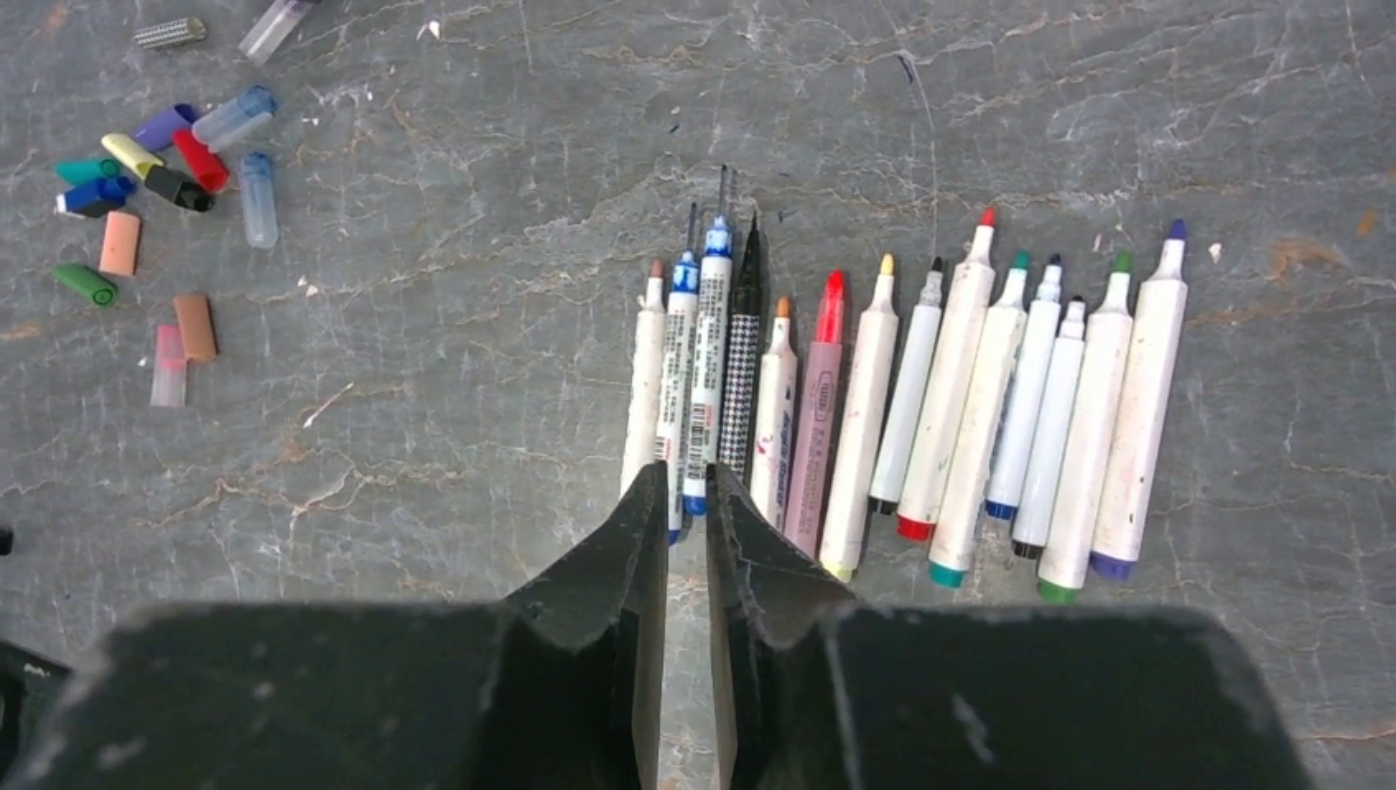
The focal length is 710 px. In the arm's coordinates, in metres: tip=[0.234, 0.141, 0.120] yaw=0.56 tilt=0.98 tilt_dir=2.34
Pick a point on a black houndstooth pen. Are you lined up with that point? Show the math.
Black houndstooth pen: pixel (743, 329)
Spot straight below the gripper: (780, 463)
Error right in the picture ~ -0.012 m
Error up in the picture ~ 0.047 m
Picture right, in the arm's axes = (cos(yaw), sin(yaw)) = (cos(0.56), sin(0.56)) = (0.847, 0.531)
Picture up, in the arm's axes = (-sin(yaw), cos(yaw)) = (-0.531, 0.847)
Move = error right * picture right + error up * picture up = -0.012 * (0.847, 0.531) + 0.047 * (-0.531, 0.847) = (-0.035, 0.033) m
Target = tip + move = (0.234, 0.141) + (-0.035, 0.033) = (0.199, 0.174) m
Length of the move = sqrt((-0.035)**2 + 0.033**2) = 0.048 m
Lined up (within 0.02 m)? 0.048 >= 0.02, so no
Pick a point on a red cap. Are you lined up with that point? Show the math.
Red cap: pixel (914, 530)
Spot straight below the gripper: (780, 463)
Error right in the picture ~ 0.045 m
Error up in the picture ~ -0.022 m
Picture right, in the arm's axes = (cos(yaw), sin(yaw)) = (cos(0.56), sin(0.56)) = (0.847, 0.531)
Picture up, in the arm's axes = (-sin(yaw), cos(yaw)) = (-0.531, 0.847)
Move = error right * picture right + error up * picture up = 0.045 * (0.847, 0.531) + (-0.022) * (-0.531, 0.847) = (0.050, 0.005) m
Target = tip + move = (0.234, 0.141) + (0.050, 0.005) = (0.284, 0.146) m
Length of the move = sqrt(0.050**2 + 0.005**2) = 0.050 m
Lined up (within 0.02 m)? 0.050 >= 0.02, so no
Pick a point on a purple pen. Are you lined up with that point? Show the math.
Purple pen: pixel (827, 349)
Spot straight below the gripper: (780, 463)
Error right in the picture ~ 0.017 m
Error up in the picture ~ 0.039 m
Picture right, in the arm's axes = (cos(yaw), sin(yaw)) = (cos(0.56), sin(0.56)) = (0.847, 0.531)
Picture up, in the arm's axes = (-sin(yaw), cos(yaw)) = (-0.531, 0.847)
Move = error right * picture right + error up * picture up = 0.017 * (0.847, 0.531) + 0.039 * (-0.531, 0.847) = (-0.006, 0.042) m
Target = tip + move = (0.234, 0.141) + (-0.006, 0.042) = (0.228, 0.183) m
Length of the move = sqrt((-0.006)**2 + 0.042**2) = 0.042 m
Lined up (within 0.02 m)? 0.042 >= 0.02, so no
